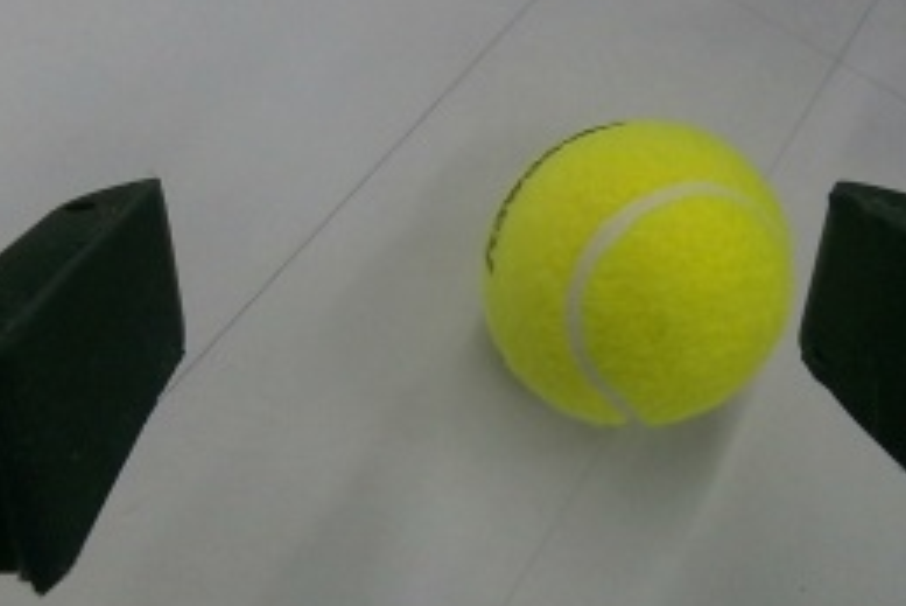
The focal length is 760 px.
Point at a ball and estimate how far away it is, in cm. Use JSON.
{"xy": [641, 274], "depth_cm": 14.1}
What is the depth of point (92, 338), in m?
0.08
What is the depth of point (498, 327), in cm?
16.5
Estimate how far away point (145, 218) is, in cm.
8.9
